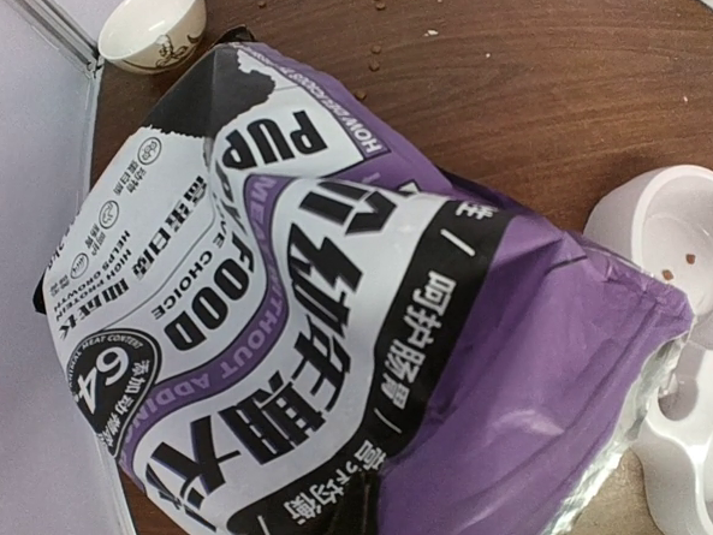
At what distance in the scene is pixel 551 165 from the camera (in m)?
0.28

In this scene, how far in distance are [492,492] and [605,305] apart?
0.163 feet

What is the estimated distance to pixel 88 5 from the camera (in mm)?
364

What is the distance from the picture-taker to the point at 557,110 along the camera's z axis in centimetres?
28.8

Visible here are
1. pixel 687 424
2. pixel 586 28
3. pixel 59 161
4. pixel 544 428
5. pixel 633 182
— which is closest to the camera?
pixel 544 428

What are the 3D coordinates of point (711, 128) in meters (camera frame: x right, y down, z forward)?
(0.330, -0.135, 0.262)

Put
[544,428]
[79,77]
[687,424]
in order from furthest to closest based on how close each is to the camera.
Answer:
[79,77]
[687,424]
[544,428]

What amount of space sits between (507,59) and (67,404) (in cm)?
51.9

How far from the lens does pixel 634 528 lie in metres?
0.21

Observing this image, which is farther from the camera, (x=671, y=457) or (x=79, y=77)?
(x=79, y=77)

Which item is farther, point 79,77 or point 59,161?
point 79,77

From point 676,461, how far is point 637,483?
5.2 cm

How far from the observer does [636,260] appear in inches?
8.11

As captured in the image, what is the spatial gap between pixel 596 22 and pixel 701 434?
1.226ft

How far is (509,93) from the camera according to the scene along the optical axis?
0.30 meters

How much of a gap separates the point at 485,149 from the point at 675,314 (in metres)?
0.23

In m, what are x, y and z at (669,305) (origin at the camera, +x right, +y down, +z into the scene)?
(0.080, 0.009, 0.082)

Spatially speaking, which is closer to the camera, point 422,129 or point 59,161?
point 422,129

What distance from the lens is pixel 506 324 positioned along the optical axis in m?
0.08

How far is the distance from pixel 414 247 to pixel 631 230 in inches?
7.83

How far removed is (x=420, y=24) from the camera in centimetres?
32.7

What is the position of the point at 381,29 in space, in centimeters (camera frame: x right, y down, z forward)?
(2.2, -22.1, 33.1)

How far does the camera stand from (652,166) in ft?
0.87
